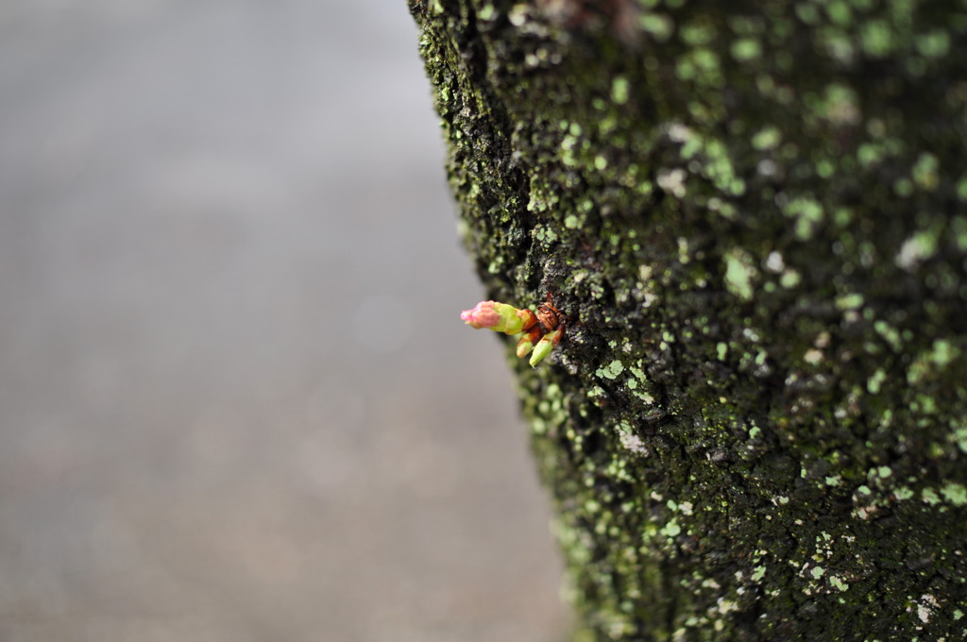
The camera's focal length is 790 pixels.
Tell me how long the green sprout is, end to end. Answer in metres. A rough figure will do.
Approximately 0.02 meters
